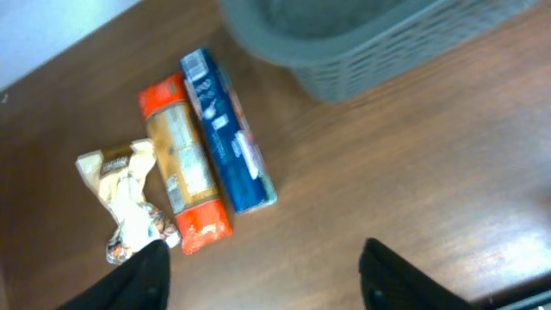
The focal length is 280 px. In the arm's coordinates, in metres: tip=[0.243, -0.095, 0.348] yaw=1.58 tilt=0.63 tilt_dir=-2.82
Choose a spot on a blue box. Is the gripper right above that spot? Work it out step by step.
Blue box: at (215, 102)
Spot straight below the gripper: (325, 209)
Offset right in the picture ≈ -0.160 m
Offset up in the picture ≈ 0.158 m
Picture right, in the arm's axes = (cos(yaw), sin(yaw)) = (cos(1.58), sin(1.58)) = (-0.009, 1.000)
Picture up, in the arm's axes = (-sin(yaw), cos(yaw)) = (-1.000, -0.009)
Move = offset right × picture right + offset up × picture up = -0.160 × (-0.009, 1.000) + 0.158 × (-1.000, -0.009) = (-0.157, -0.161) m
Goal = tip + move = (0.243, -0.095) + (-0.157, -0.161) = (0.086, -0.256) m
Length of the move = √((-0.157)² + (-0.161)²) = 0.225 m
Lined up (within 0.02 m)? 0.225 ≥ 0.02, so no
